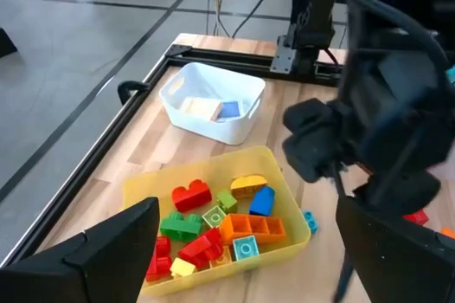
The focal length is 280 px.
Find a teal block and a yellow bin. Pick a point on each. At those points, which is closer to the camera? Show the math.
Teal block: pixel (246, 250), depth ≈ 40.1 cm
Yellow bin: pixel (248, 161), depth ≈ 50.2 cm
Compare the depths: 40.1 < 50.2
Closer: teal block
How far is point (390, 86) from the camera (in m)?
0.193
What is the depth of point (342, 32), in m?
2.625
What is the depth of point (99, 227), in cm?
7.8
